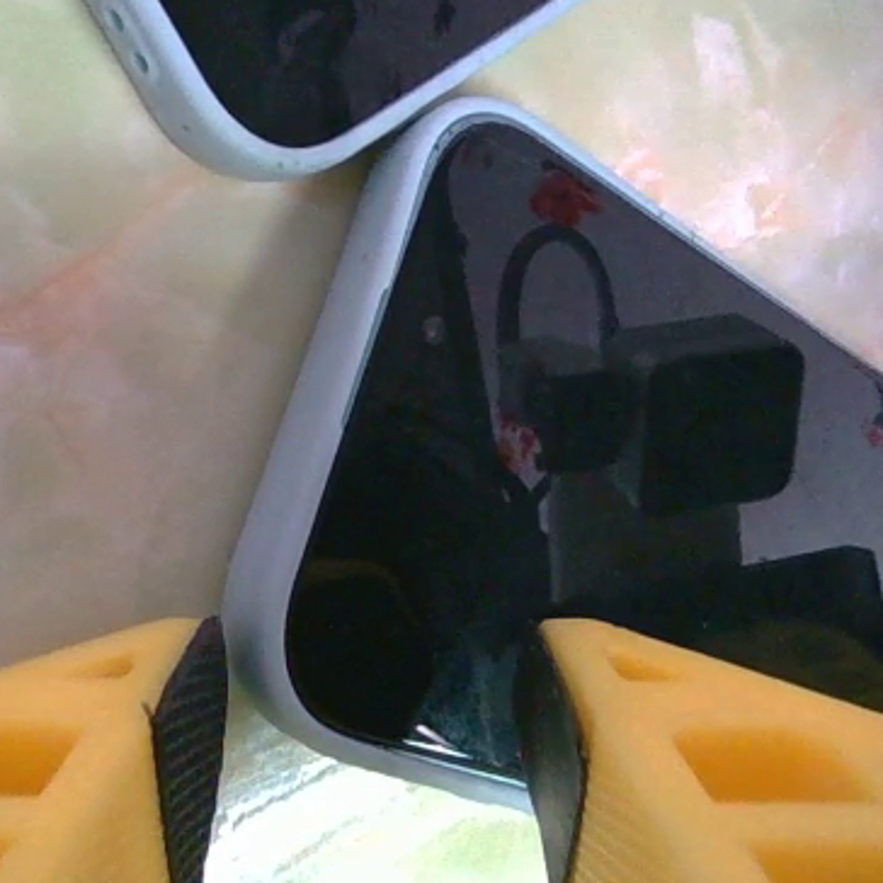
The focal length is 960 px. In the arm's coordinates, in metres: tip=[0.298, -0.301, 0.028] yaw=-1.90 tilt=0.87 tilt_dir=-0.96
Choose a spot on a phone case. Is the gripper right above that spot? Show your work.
Phone case: pixel (188, 112)
Spot straight below the gripper: (359, 601)
Error right in the image ≈ -0.021 m
Error up in the image ≈ 0.048 m
Image right, in the arm's axes = (cos(yaw), sin(yaw)) = (cos(-1.90), sin(-1.90)) = (-0.323, -0.946)
Image up, in the arm's axes = (-sin(yaw), cos(yaw)) = (0.946, -0.323)
Move = error right · image right + error up · image up = -0.021 · (-0.323, -0.946) + 0.048 · (0.946, -0.323) = (0.052, 0.004) m
Goal = tip + move = (0.298, -0.301) + (0.052, 0.004) = (0.350, -0.297) m
Distance to move = √(0.052² + 0.004²) = 0.052 m
Lined up (within 0.02 m)? 0.052 ≥ 0.02, so no
